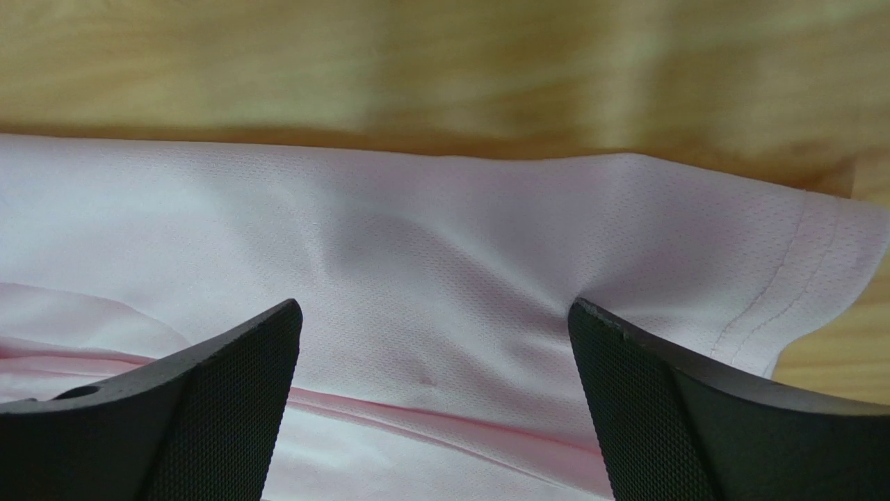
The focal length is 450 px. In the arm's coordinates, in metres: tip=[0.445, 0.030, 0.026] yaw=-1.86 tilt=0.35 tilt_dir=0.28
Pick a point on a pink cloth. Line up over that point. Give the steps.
Pink cloth: pixel (439, 271)
Where the gripper would land: (438, 297)
Gap right in the image ≈ 0.000 m
Gap up in the image ≈ 0.010 m
Image right, in the arm's axes = (cos(yaw), sin(yaw)) = (cos(-1.86), sin(-1.86)) = (-0.285, -0.958)
Image up, in the arm's axes = (-sin(yaw), cos(yaw)) = (0.958, -0.285)
Move = gap right × image right + gap up × image up = 0.000 × (-0.285, -0.958) + 0.010 × (0.958, -0.285) = (0.010, -0.003) m
Goal = tip + move = (0.445, 0.030) + (0.010, -0.003) = (0.455, 0.027) m
Distance to move = √(0.010² + (-0.003)²) = 0.010 m
Already lined up (within 0.02 m)? 0.010 < 0.02, so yes
